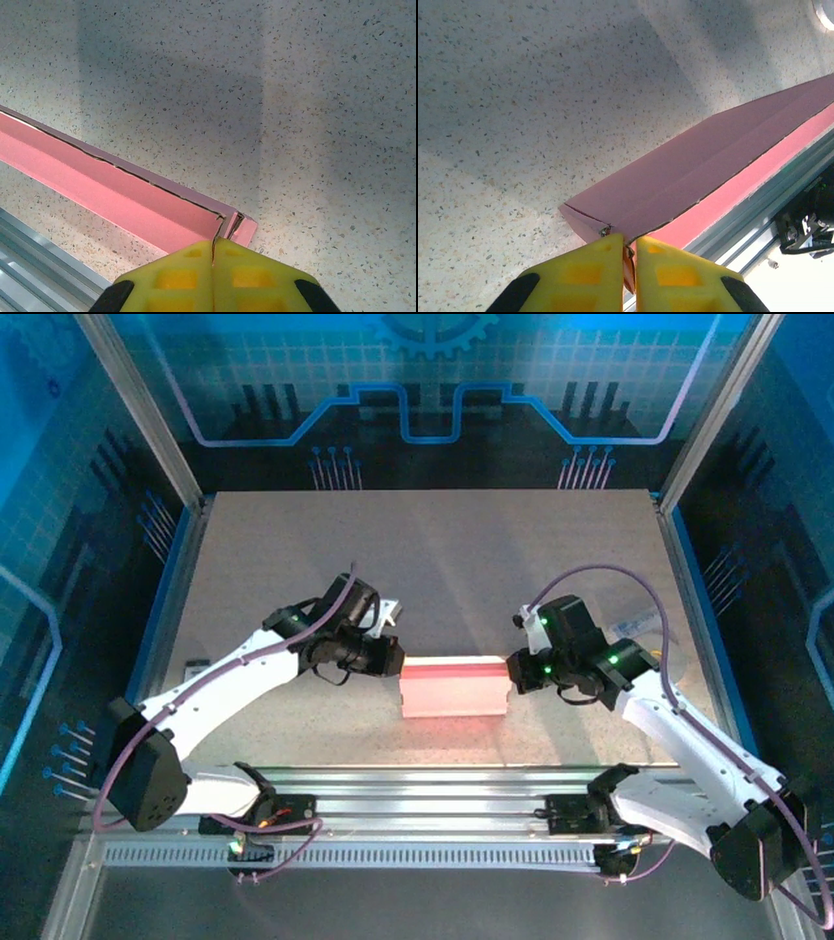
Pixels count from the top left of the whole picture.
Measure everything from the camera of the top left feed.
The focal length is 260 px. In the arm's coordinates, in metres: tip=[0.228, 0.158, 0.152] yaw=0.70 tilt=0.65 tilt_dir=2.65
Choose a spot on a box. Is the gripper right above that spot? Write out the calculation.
Box: pixel (116, 189)
Spot straight below the gripper: (255, 218)
Offset right in the image ≈ -0.044 m
Offset up in the image ≈ 0.024 m
Image right, in the arm's axes = (cos(yaw), sin(yaw)) = (cos(0.70), sin(0.70)) = (0.765, 0.644)
Image up, in the arm's axes = (-sin(yaw), cos(yaw)) = (-0.644, 0.765)
Move = offset right × image right + offset up × image up = -0.044 × (0.765, 0.644) + 0.024 × (-0.644, 0.765) = (-0.049, -0.010) m
New position = tip + move = (0.228, 0.158) + (-0.049, -0.010) = (0.179, 0.148) m
Length of the move = √((-0.049)² + (-0.010)²) = 0.050 m
Lined up (within 0.02 m)? 0.050 ≥ 0.02, so no
